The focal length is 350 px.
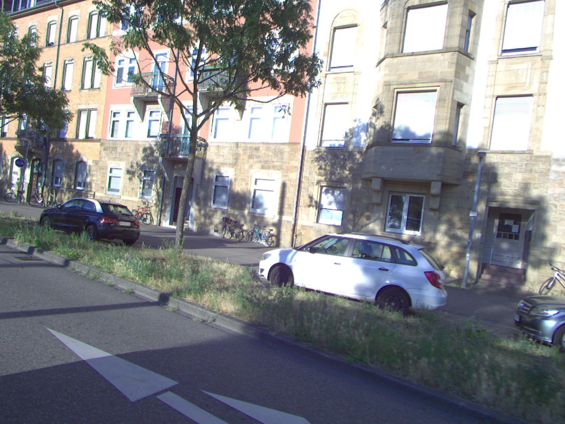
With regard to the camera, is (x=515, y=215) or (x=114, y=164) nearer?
(x=515, y=215)

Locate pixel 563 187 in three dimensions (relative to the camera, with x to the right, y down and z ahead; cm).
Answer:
(997, -85, 1286)

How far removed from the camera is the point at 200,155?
19794 millimetres

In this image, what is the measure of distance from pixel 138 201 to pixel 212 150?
6343 millimetres

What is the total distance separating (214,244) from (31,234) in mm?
7239

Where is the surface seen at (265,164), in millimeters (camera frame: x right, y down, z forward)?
(-872, -2330, 18039)

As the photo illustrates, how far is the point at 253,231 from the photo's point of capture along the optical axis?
17.7m

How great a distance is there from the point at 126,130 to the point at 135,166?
2669 millimetres

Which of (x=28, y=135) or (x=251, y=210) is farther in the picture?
(x=28, y=135)

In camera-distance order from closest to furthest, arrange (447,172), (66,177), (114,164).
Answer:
(447,172) → (114,164) → (66,177)

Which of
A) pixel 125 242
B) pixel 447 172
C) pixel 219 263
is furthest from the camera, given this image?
pixel 447 172

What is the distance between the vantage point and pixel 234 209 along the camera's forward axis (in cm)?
1873

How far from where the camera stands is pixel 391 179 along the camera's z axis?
1467 cm

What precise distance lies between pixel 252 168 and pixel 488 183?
10.6 metres

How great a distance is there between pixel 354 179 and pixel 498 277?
6.75m

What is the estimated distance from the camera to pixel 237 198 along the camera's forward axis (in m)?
18.6

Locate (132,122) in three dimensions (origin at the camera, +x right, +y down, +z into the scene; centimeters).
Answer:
(-985, -570, 2271)

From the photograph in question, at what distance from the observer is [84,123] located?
981 inches

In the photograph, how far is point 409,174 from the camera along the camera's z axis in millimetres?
14118

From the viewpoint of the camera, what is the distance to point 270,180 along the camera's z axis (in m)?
18.0

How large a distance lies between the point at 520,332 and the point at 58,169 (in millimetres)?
29314

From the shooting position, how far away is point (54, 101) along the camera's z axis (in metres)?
14.7

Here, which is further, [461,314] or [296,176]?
[296,176]
